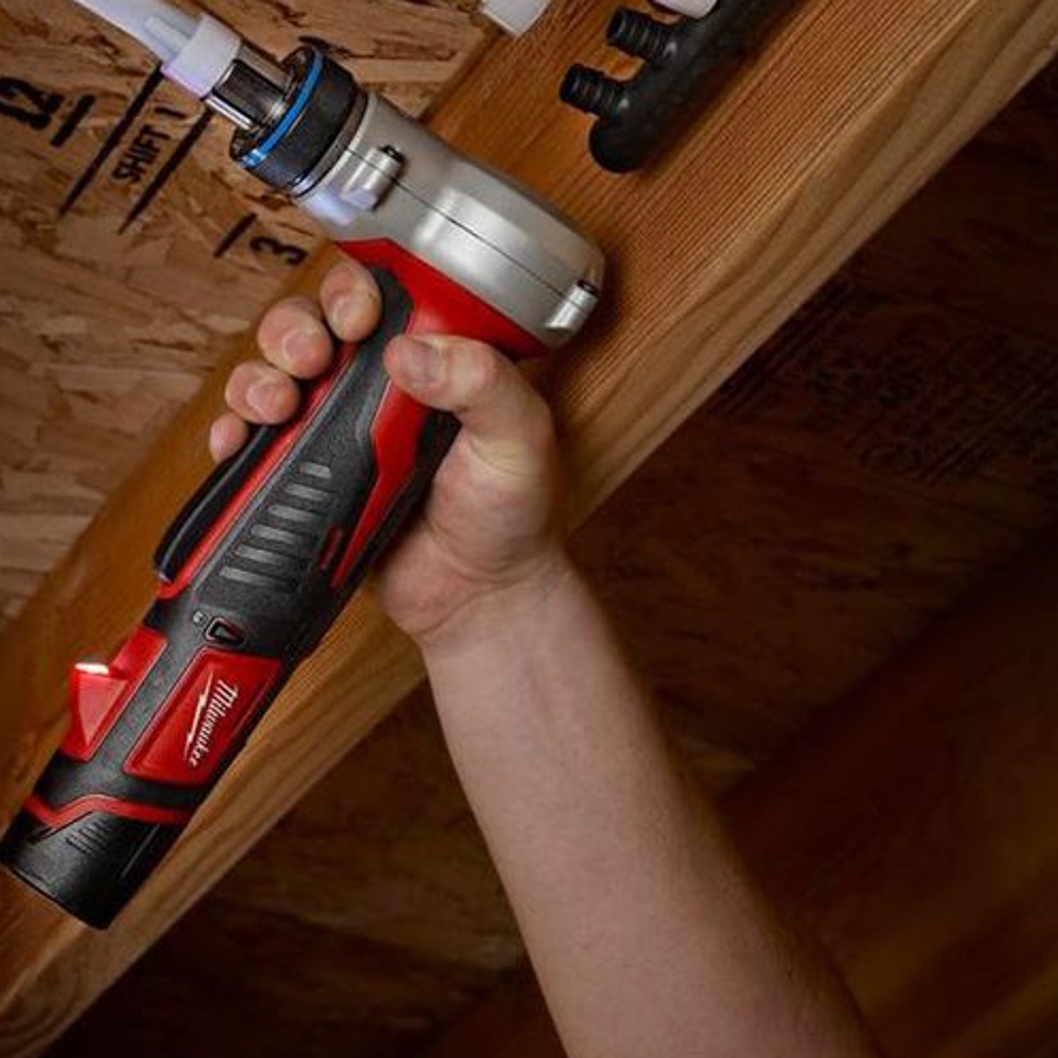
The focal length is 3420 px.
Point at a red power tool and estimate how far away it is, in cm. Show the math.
Position in the image: (292, 474)
Edges: (75, 914), (451, 149)
Apparent span = sqrt((451 - 75)^2 + (914 - 149)^2) = 852 px
Real span: about 30.3 cm
Distance = focal length * real span / apparent span = 3420 * 30.3 / 852 = 121.6 cm
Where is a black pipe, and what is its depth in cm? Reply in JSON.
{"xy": [691, 52], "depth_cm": 117.4}
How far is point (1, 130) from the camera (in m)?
1.293
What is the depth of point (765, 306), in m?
1.196
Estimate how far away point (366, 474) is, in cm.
121.0
